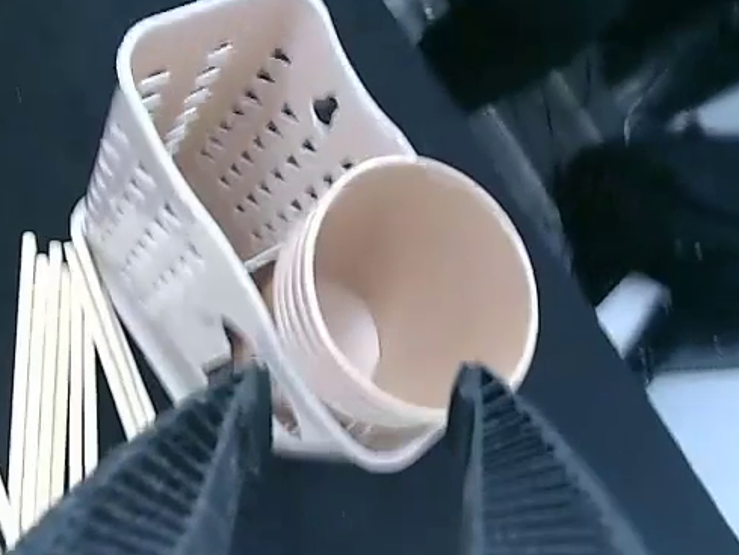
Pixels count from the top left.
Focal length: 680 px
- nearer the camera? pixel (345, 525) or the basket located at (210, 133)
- the basket located at (210, 133)
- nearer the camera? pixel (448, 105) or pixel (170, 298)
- pixel (170, 298)
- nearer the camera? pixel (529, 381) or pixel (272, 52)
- pixel (272, 52)
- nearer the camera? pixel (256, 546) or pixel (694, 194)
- pixel (256, 546)
